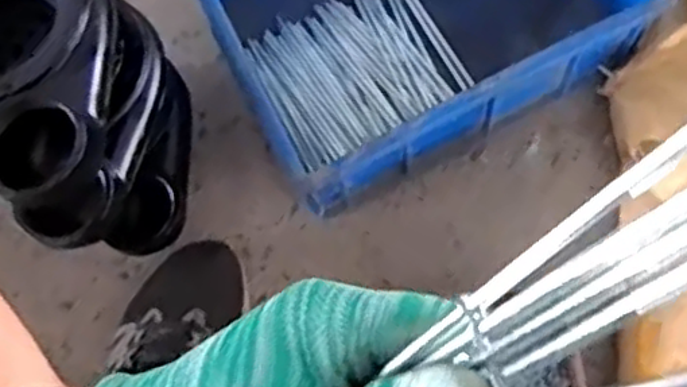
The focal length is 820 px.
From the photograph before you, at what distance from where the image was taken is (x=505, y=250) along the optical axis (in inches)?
33.45

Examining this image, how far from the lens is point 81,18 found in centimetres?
59.7

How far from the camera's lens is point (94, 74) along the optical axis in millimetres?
604

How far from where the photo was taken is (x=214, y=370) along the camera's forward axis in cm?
26.5

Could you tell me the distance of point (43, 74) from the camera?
23.52 inches

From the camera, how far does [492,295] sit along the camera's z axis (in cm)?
22.9

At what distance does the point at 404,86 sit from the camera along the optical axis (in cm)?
84.5

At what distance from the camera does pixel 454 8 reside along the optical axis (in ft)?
3.04

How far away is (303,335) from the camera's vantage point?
26.1 centimetres
